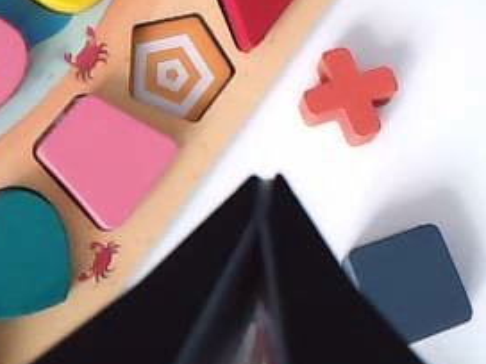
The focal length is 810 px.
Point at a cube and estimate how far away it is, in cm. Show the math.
Position in the image: (410, 281)
Opposite edges: (388, 236), (428, 336)
Size in pixels = sqrt((428 - 388)^2 + (336 - 236)^2) = 108 px
True size: about 3.5 cm
Distance from the camera = focal length * true size / size in pixels = 810 * 3.5 / 108 = 26.2 cm
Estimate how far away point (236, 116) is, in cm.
29.5
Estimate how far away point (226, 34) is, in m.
0.30
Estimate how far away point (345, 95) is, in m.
0.30
